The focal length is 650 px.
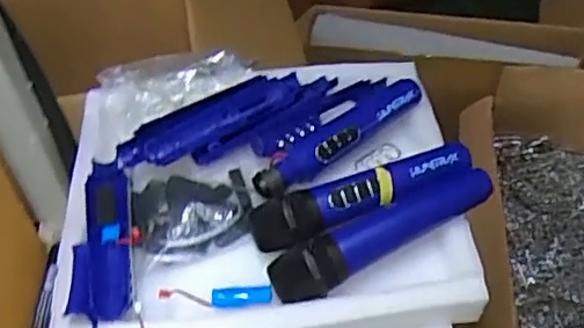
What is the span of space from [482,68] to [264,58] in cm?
54.5

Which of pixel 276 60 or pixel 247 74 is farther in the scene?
pixel 276 60

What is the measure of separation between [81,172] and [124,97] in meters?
0.09

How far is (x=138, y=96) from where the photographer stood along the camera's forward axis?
66.0 cm

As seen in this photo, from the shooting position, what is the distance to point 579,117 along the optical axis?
104.2 cm

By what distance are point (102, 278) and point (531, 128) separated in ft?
2.59

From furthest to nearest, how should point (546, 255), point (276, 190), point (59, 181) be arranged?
point (546, 255), point (59, 181), point (276, 190)

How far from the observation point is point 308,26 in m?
1.41

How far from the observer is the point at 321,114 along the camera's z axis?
2.199 feet

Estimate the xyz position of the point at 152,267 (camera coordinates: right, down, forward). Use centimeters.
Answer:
(-12.0, 8.9, 55.1)

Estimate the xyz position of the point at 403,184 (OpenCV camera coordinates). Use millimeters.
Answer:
(97, 18, 564)

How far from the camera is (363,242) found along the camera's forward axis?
1.767ft

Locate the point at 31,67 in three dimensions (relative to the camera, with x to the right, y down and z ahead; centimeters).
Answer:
(-25.2, -9.3, 61.9)

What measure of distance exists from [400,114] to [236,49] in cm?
81.6

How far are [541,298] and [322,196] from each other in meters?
0.58

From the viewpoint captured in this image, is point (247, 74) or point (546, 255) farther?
point (546, 255)

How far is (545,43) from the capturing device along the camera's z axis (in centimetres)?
140.0

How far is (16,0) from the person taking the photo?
1145 millimetres

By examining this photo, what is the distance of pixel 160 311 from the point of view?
53.0cm

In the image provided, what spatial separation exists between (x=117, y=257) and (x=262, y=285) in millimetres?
128

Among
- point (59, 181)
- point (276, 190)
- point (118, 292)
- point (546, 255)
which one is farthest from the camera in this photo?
point (546, 255)

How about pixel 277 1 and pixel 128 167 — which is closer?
pixel 128 167

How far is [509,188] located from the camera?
105.8 centimetres
